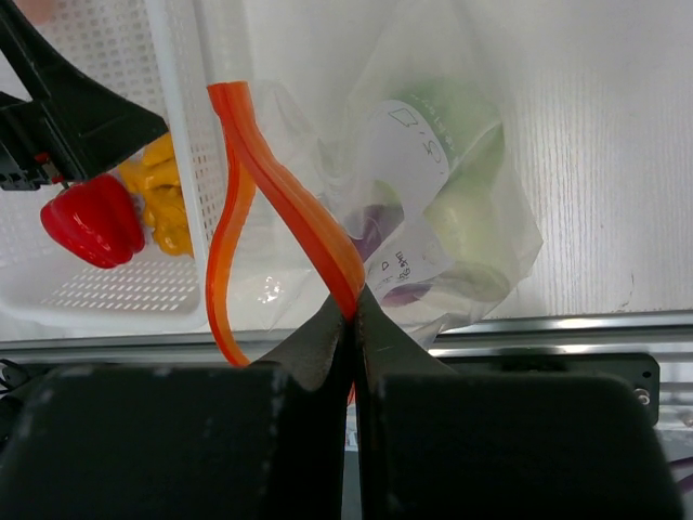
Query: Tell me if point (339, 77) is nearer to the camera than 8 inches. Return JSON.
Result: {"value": false}
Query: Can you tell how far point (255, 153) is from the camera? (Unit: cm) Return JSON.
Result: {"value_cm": 11.9}
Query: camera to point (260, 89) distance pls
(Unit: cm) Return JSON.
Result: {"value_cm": 38.9}
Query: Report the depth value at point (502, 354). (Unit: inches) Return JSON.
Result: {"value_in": 15.6}
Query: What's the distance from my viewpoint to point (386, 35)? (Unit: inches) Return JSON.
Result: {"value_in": 14.2}
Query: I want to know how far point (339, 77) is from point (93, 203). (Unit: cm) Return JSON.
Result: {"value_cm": 25.1}
